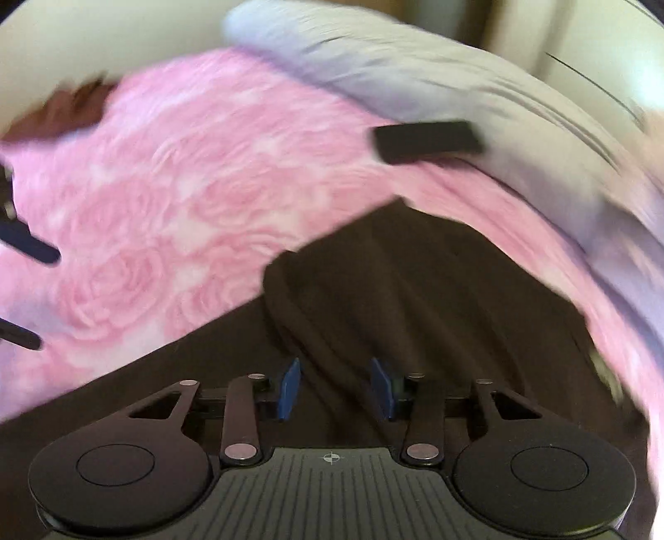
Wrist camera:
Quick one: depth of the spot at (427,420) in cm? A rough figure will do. 7
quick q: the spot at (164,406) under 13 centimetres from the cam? Yes.
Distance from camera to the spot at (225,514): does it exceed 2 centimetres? Yes.
